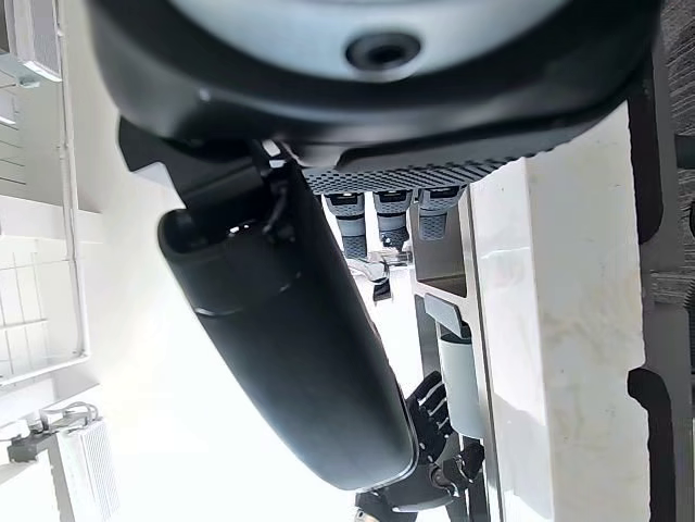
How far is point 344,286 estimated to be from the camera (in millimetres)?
66

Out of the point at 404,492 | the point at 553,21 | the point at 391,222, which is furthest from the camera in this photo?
the point at 404,492

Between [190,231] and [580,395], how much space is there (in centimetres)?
21.8

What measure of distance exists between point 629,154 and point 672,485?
201mm

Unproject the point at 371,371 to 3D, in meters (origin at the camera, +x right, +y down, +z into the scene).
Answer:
(0.005, 0.022, 0.071)

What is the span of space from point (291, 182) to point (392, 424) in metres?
0.060

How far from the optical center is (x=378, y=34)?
40 mm

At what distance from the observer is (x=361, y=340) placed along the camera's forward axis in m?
0.069

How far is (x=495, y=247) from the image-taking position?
9.08 inches

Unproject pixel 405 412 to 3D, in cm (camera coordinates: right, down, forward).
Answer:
(1.6, 3.9, 9.1)

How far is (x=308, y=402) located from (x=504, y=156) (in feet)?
0.212

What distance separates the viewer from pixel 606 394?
0.606 ft

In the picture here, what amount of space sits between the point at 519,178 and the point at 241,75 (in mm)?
182

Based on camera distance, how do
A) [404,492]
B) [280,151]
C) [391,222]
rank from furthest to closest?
[404,492]
[391,222]
[280,151]

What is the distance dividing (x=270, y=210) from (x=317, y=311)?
0.021 m

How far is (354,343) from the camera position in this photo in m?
0.068

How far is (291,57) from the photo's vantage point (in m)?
0.042

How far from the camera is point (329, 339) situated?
0.065 meters

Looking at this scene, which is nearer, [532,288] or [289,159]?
[289,159]

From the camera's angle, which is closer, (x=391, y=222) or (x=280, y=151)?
(x=280, y=151)

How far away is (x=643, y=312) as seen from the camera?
18.5 centimetres

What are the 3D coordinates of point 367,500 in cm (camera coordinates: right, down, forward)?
(2.2, 25.7, 36.8)
